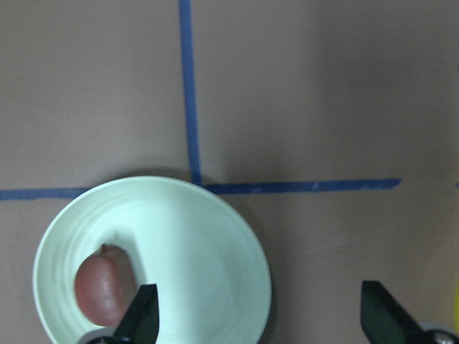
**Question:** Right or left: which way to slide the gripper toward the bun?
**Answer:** left

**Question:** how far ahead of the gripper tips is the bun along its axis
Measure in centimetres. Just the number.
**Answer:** 9.8

